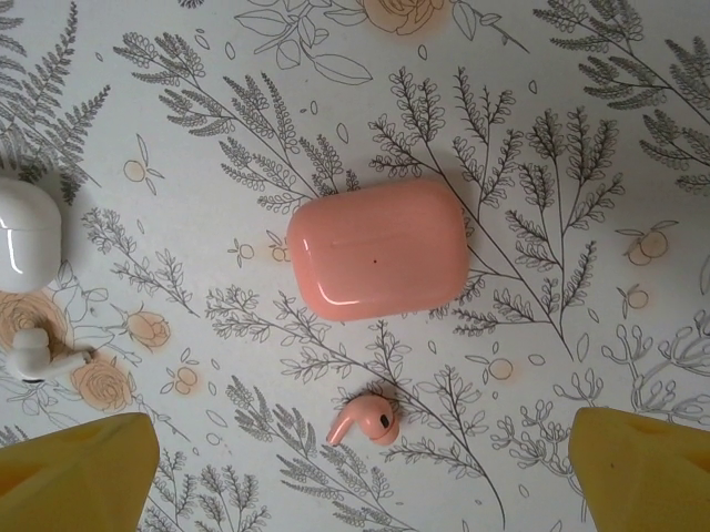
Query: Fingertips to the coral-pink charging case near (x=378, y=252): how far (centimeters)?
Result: about 6.2 centimeters
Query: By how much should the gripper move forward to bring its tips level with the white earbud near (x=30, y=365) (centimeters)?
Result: about 7.6 centimeters
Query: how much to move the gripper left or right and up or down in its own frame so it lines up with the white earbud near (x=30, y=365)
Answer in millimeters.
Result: left 138 millimeters, then down 42 millimeters
